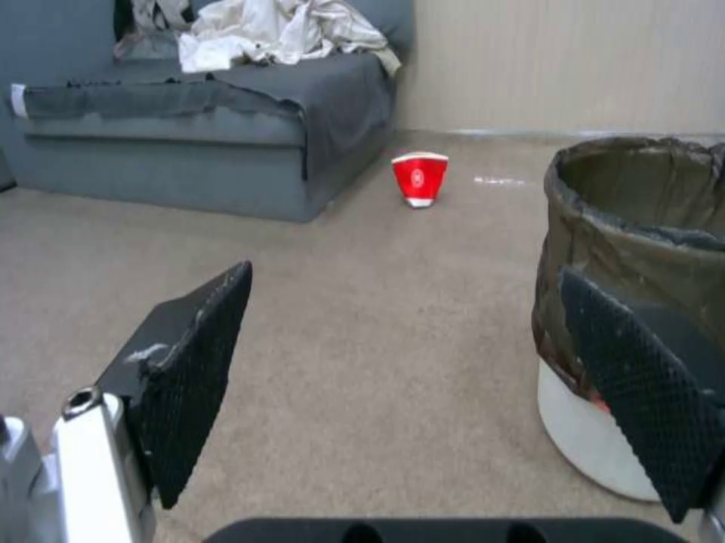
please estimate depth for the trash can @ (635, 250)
31.6 centimetres

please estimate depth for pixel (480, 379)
53.5 centimetres

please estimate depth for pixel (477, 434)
46.4 centimetres

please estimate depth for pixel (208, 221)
102.6 centimetres

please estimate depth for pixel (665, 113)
129.1 centimetres

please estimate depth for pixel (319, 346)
60.5 centimetres

